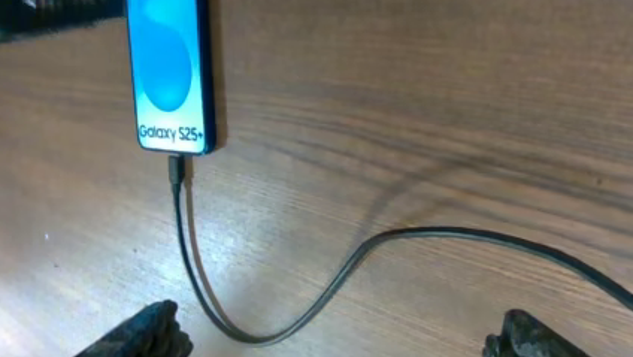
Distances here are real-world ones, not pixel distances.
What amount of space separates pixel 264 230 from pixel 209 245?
0.178 feet

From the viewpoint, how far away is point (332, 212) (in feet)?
0.887

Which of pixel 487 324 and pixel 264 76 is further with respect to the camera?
pixel 264 76

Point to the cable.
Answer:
(312, 312)

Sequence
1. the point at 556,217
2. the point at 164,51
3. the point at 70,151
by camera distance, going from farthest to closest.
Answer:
1. the point at 70,151
2. the point at 164,51
3. the point at 556,217

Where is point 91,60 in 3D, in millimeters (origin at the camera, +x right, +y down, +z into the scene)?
(-175, -93, 383)

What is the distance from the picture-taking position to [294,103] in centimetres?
27.2

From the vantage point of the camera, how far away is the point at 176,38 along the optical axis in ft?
1.008

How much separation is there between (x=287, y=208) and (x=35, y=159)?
0.995ft

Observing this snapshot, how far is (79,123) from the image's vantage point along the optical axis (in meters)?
0.408

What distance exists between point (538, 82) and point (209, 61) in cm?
19.5

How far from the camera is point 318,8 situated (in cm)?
25.2

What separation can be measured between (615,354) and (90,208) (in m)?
0.388

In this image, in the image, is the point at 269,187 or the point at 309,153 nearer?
the point at 309,153

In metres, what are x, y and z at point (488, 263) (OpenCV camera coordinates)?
(0.080, 0.039, 0.222)

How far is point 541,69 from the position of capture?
0.634ft

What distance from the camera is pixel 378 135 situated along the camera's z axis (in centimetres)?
24.4

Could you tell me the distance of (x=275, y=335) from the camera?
31.4 cm
